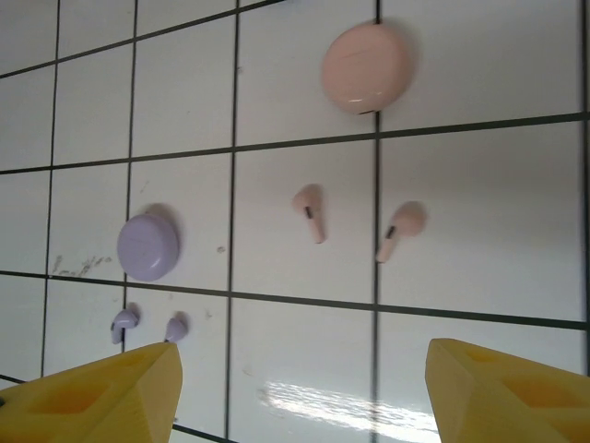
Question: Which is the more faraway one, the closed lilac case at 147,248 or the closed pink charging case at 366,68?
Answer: I think the closed lilac case.

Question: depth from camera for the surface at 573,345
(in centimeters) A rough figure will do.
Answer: 17 cm, roughly.

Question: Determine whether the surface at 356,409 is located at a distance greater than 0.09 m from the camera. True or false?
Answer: true

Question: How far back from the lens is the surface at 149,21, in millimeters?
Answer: It's about 292 mm away.

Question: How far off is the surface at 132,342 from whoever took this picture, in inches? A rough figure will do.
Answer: 11 in.

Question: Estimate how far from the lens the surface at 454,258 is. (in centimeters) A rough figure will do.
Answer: The surface at 454,258 sits about 19 cm away.

